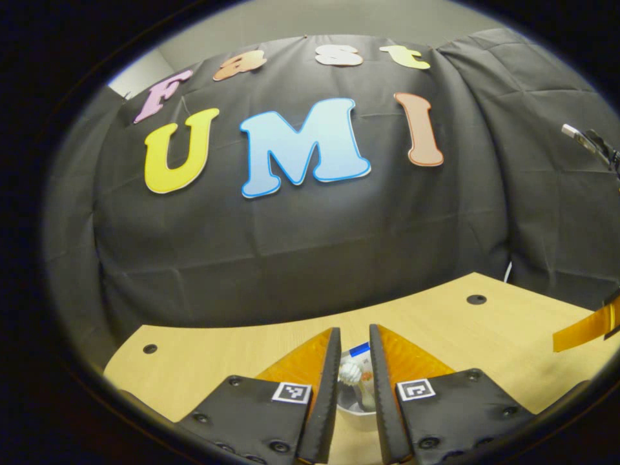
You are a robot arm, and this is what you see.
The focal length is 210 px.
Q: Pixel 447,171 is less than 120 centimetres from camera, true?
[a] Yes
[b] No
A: a
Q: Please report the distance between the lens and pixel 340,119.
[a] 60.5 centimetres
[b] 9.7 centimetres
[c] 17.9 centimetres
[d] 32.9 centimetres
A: a
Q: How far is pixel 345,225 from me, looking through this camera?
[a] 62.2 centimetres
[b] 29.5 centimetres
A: a
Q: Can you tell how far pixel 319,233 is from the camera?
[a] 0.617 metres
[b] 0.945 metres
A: a
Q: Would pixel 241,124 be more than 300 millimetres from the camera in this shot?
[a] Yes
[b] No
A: a
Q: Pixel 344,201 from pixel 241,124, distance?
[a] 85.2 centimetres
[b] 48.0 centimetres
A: b
